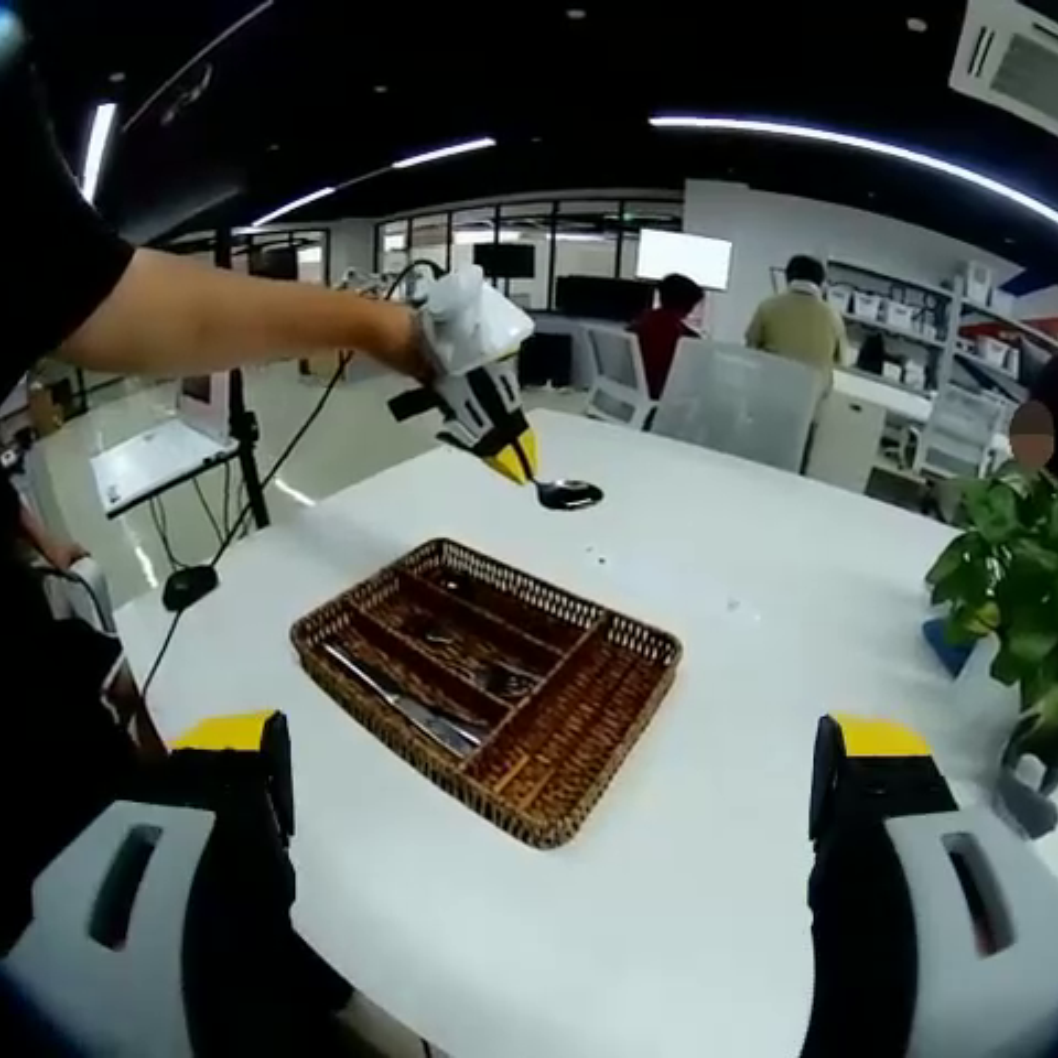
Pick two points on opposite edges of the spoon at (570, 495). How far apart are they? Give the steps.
Real size ~ 6.0 cm
Edges: (536, 495), (602, 495)
Size in the image = 602 - 536 = 66 px
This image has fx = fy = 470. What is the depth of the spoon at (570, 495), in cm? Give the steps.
Distance = focal length * real size / size in the image = 470 * 6.0 / 66 = 42.7 cm
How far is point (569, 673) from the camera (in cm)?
45.2
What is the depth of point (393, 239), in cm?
615.3
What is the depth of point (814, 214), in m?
3.63
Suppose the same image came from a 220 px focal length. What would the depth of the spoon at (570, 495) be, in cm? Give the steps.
Distance = focal length * real size / size in the image = 220 * 6.0 / 66 = 20.0 cm
